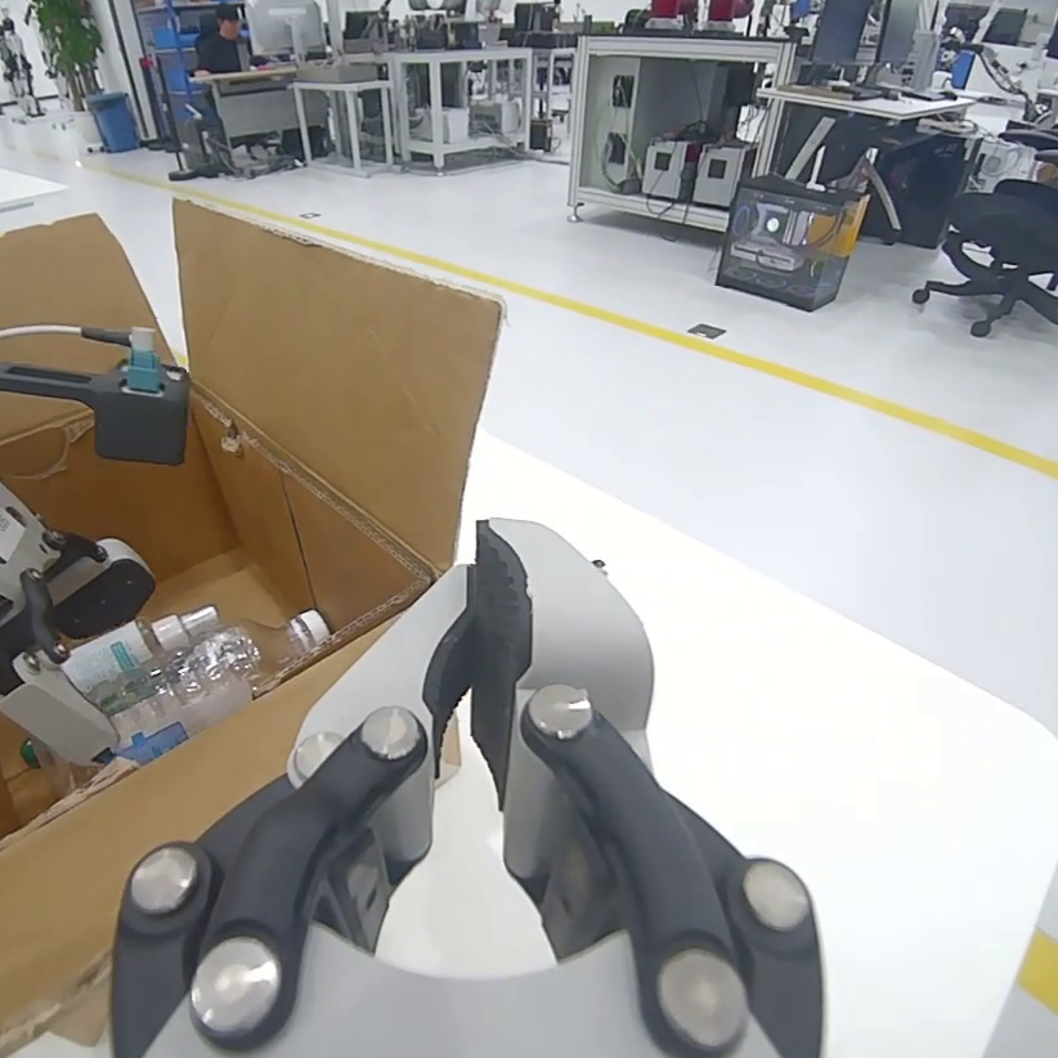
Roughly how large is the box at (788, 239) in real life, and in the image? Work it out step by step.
Physical size ≈ 49.5 cm
Edges: (729, 225), (850, 254)
Size in the image = √((850 − 729)² + (254 − 225)²) = 124 px
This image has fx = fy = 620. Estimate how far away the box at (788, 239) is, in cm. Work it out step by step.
Distance = focal length × physical size ÷ size in the image = 620 × 49.5 ÷ 124 = 247.5 cm
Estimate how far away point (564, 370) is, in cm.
209.6
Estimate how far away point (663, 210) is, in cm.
302.2
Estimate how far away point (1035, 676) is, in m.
1.12
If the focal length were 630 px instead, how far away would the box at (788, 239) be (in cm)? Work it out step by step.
Distance = focal length × physical size ÷ size in the image = 630 × 49.5 ÷ 124 = 251.5 cm
